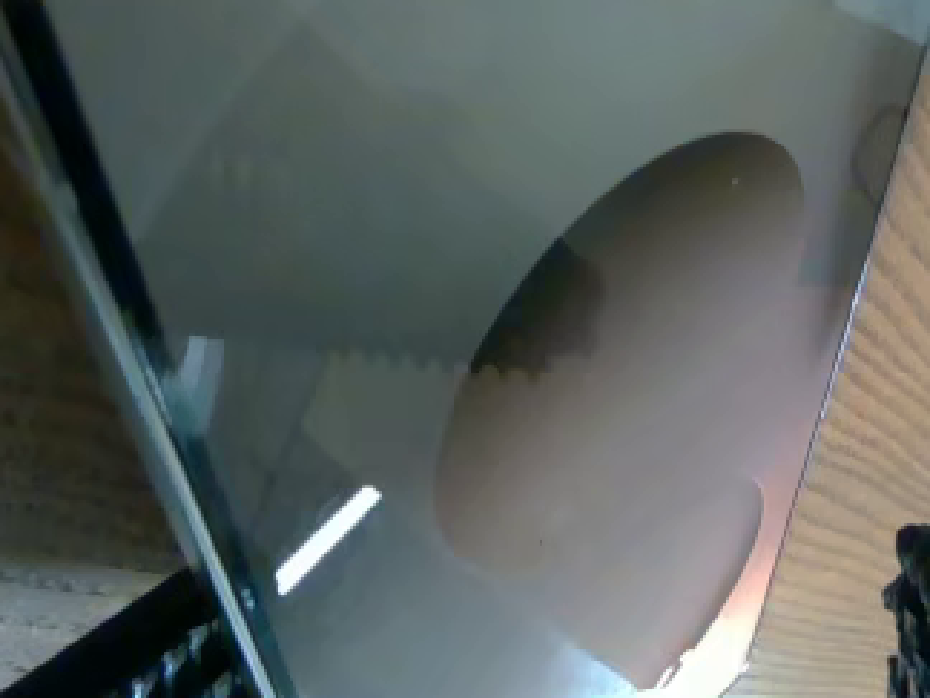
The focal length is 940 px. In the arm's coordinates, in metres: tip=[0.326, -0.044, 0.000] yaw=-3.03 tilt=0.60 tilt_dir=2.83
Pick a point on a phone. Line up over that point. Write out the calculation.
Phone: pixel (454, 33)
Where the gripper would land: (561, 535)
Gap right in the image ≈ -0.006 m
Gap up in the image ≈ 0.060 m
Image right, in the arm's axes = (cos(yaw), sin(yaw)) = (cos(-3.03), sin(-3.03)) = (-0.994, -0.111)
Image up, in the arm's axes = (-sin(yaw), cos(yaw)) = (0.111, -0.994)
Move = gap right · image right + gap up · image up = -0.006 · (-0.994, -0.111) + 0.060 · (0.111, -0.994) = (0.013, -0.059) m
Goal = tip + move = (0.326, -0.044) + (0.013, -0.059) = (0.339, -0.103) m
Length of the move = √(0.013² + (-0.059)²) = 0.060 m
Already lined up (within 0.02 m)? 0.060 ≥ 0.02, so no
